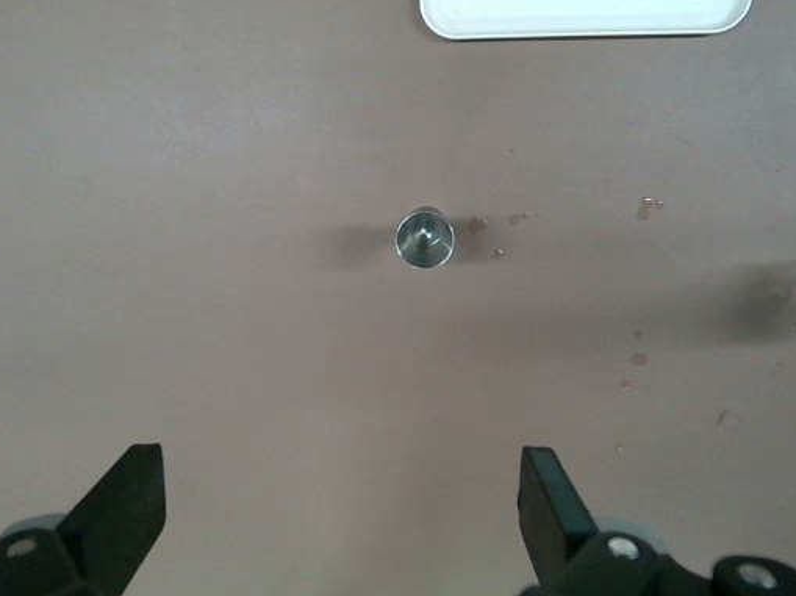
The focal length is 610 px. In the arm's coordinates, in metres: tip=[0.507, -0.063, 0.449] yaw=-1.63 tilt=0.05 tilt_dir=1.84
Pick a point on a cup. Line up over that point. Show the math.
Cup: at (424, 236)
Spot straight below the gripper: (391, 268)
Gap right in the picture ≈ 0.034 m
Gap up in the picture ≈ 0.033 m
Picture right, in the arm's axes = (cos(yaw), sin(yaw)) = (cos(-1.63), sin(-1.63)) = (-0.059, -0.998)
Picture up, in the arm's axes = (-sin(yaw), cos(yaw)) = (0.998, -0.059)
Move = gap right · picture right + gap up · picture up = 0.034 · (-0.059, -0.998) + 0.033 · (0.998, -0.059) = (0.031, -0.036) m
New position = tip + move = (0.507, -0.063) + (0.031, -0.036) = (0.538, -0.099) m
Distance to move = √(0.031² + (-0.036)²) = 0.048 m
Lined up before moving (within 0.02 m)? 0.048 ≥ 0.02, so no
